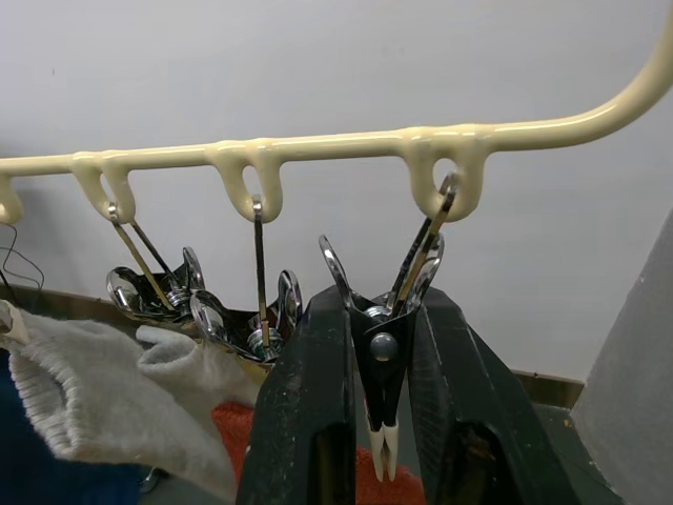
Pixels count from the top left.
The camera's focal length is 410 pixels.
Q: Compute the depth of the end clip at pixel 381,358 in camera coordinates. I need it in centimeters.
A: 8.4
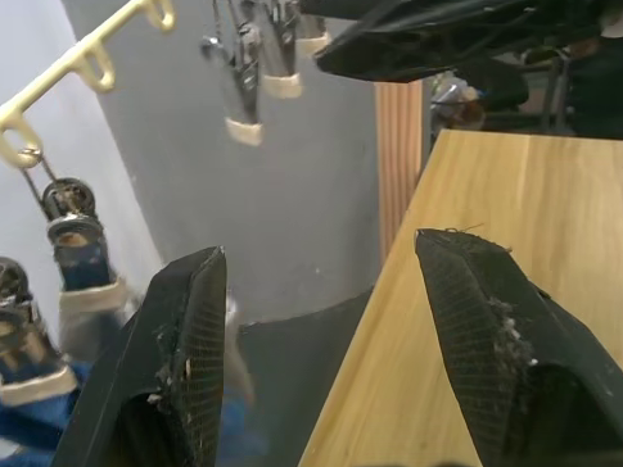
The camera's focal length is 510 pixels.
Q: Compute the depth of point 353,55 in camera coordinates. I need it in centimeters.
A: 14.3
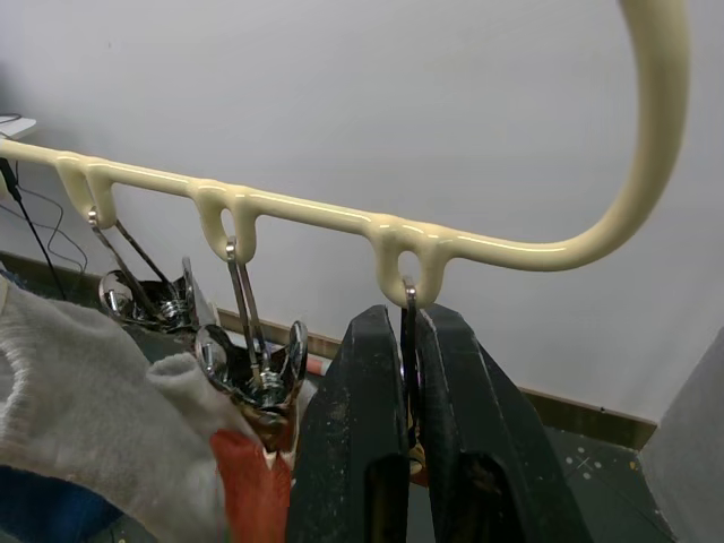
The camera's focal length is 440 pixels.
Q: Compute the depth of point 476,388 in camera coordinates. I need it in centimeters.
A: 6.9
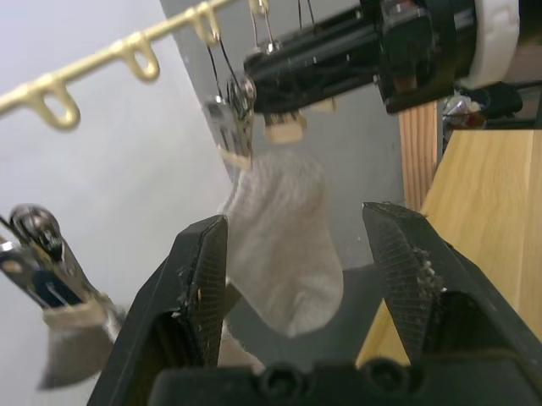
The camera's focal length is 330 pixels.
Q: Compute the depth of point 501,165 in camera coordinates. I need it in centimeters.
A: 40.0
